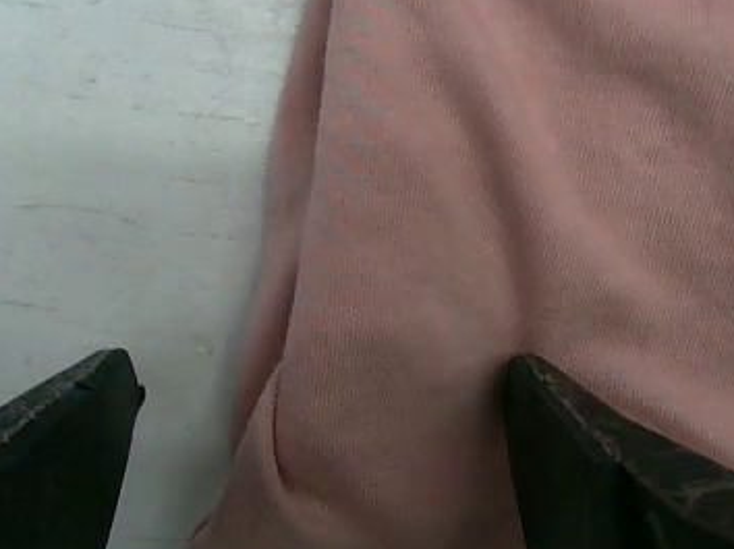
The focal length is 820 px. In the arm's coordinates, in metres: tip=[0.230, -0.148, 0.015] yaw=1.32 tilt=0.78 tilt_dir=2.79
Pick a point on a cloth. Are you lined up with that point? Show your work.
Cloth: at (654, 102)
Where the gripper would land, going straight down: (315, 372)
Offset right in the image ≈ 0.057 m
Offset up in the image ≈ 0.049 m
Image right, in the arm's axes = (cos(yaw), sin(yaw)) = (cos(1.32), sin(1.32)) = (0.248, 0.969)
Image up, in the arm's axes = (-sin(yaw), cos(yaw)) = (-0.969, 0.248)
Move = offset right × image right + offset up × image up = 0.057 × (0.248, 0.969) + 0.049 × (-0.969, 0.248) = (-0.033, 0.067) m
Target = tip + move = (0.230, -0.148) + (-0.033, 0.067) = (0.197, -0.081) m
Length of the move = √((-0.033)² + 0.067²) = 0.075 m
Lined up (within 0.02 m)? 0.075 ≥ 0.02, so no
